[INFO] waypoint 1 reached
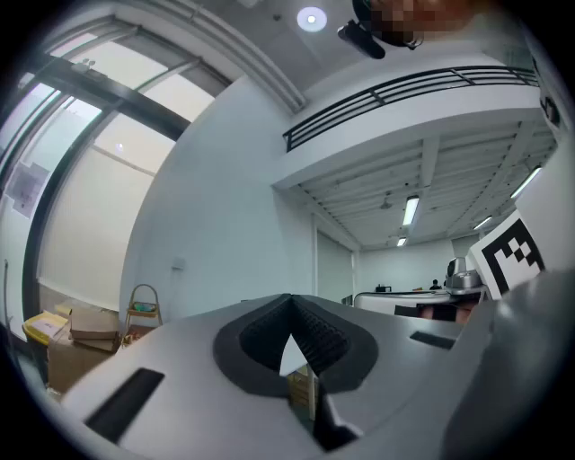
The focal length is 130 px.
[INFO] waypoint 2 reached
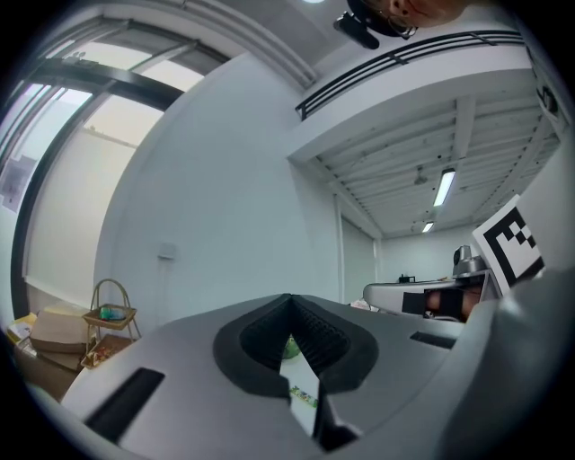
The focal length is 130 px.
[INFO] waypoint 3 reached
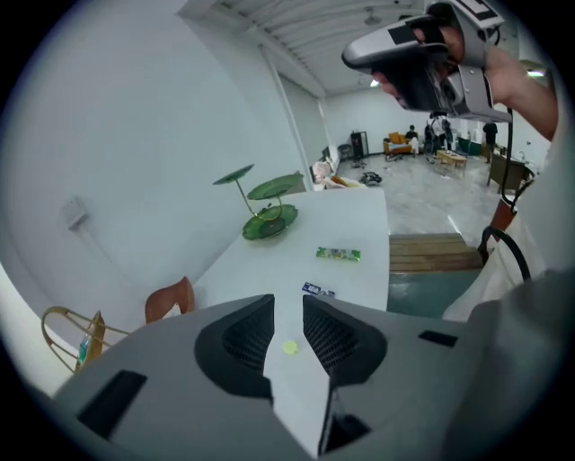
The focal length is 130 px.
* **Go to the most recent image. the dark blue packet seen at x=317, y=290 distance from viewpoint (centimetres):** 28.6
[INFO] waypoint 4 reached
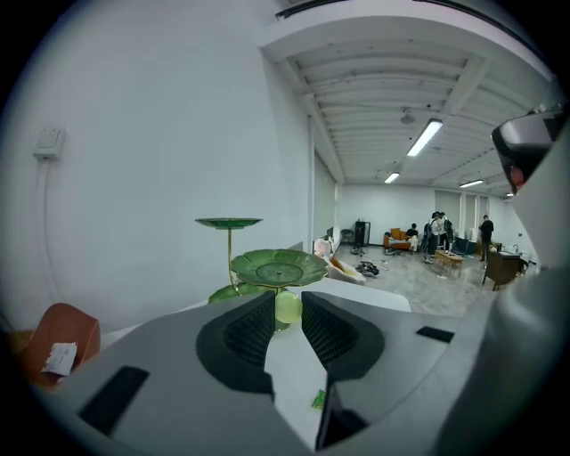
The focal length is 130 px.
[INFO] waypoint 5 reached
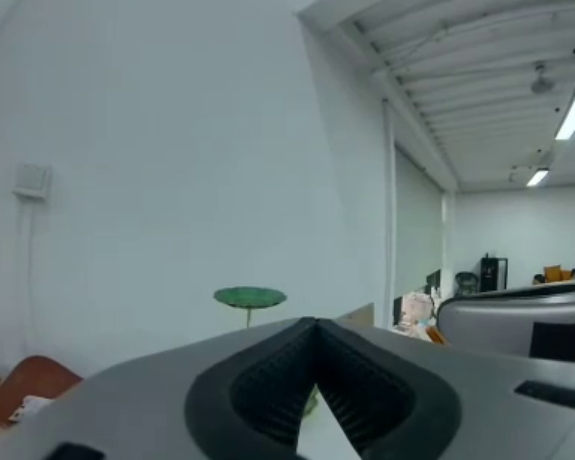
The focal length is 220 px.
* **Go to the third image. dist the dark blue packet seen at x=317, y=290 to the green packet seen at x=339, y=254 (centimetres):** 11.8
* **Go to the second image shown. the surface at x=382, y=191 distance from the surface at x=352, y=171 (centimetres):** 92.3
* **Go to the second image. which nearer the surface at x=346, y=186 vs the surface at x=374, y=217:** surface at x=346, y=186
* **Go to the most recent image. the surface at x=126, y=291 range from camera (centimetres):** 56.2
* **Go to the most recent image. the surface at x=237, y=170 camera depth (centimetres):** 79.2
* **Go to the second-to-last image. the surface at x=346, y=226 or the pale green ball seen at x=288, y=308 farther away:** surface at x=346, y=226
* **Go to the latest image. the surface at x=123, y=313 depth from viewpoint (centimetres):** 55.3
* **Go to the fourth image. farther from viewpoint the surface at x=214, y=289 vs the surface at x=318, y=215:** surface at x=318, y=215
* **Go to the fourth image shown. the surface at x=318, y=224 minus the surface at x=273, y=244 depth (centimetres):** 178.5
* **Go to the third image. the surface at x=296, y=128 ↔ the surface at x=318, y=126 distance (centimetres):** 242.4
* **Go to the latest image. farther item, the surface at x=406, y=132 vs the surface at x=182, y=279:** surface at x=406, y=132
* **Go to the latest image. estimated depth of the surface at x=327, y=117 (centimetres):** 115.4
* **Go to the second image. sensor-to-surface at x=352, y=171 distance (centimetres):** 195.3
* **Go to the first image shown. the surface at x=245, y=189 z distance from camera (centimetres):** 143.7
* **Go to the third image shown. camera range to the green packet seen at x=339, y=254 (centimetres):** 35.0
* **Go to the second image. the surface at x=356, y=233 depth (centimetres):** 324.0
